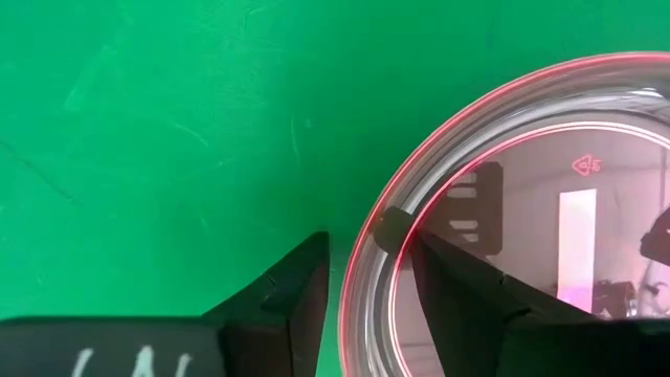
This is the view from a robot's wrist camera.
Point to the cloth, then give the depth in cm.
No cloth in this image
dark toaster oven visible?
No
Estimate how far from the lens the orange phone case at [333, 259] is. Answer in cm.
Not found
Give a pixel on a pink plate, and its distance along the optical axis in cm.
[544, 230], 11.5 cm
